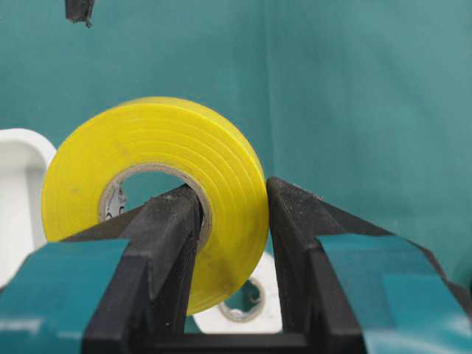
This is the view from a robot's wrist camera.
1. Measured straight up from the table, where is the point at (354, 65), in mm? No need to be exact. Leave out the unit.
0
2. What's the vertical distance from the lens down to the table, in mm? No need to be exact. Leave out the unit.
376
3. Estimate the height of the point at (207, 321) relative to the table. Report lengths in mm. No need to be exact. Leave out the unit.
19
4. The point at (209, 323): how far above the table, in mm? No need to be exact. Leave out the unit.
19
